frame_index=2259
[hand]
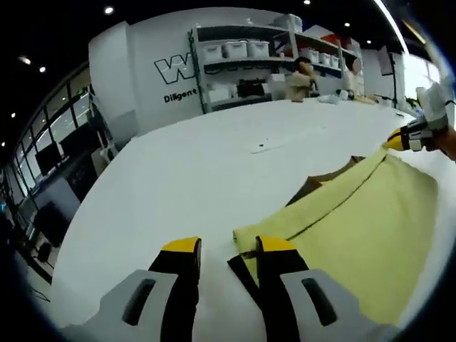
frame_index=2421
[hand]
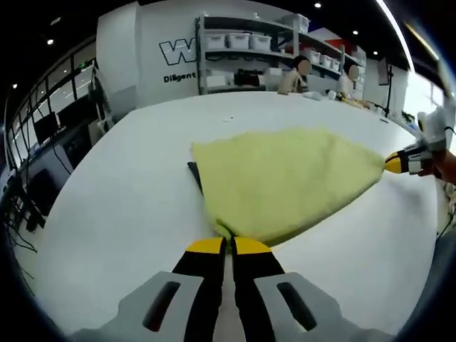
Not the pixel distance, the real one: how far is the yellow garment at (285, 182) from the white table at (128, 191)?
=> 22.0 cm
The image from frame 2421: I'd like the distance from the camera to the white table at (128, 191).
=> 18.5 cm
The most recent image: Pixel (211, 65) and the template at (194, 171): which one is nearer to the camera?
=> the template at (194, 171)
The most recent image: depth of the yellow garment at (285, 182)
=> 18.3 cm
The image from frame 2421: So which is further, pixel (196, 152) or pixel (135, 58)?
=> pixel (135, 58)
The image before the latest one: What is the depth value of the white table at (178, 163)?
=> 31.5 cm
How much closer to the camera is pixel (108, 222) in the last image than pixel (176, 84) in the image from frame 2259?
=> 180.2 cm
